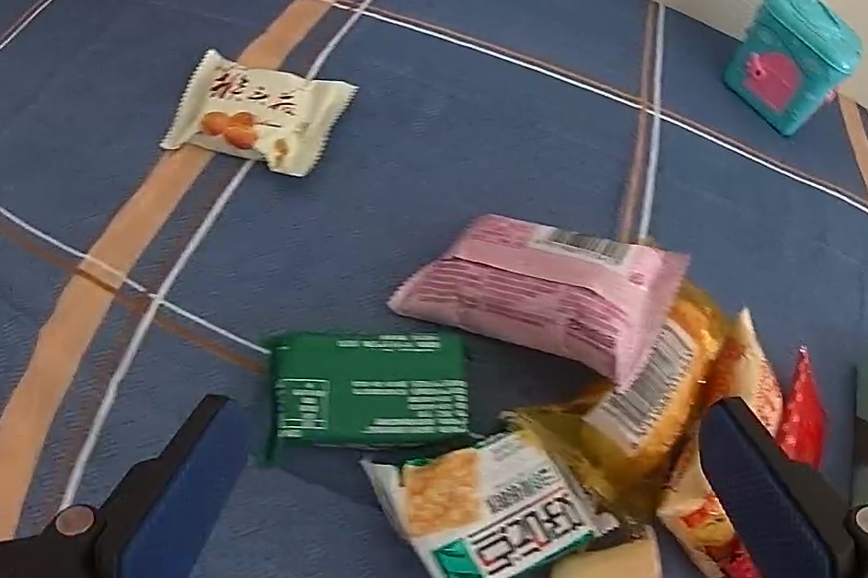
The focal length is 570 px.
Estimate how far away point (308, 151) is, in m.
0.261
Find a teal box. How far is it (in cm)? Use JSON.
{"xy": [792, 62], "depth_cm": 33.4}
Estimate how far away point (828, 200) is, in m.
0.340
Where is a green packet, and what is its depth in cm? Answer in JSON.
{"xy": [341, 390], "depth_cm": 19.3}
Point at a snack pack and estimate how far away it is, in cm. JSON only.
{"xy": [270, 116], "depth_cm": 26.2}
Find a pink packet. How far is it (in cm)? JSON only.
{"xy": [587, 299], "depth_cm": 19.6}
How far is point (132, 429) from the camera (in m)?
0.187
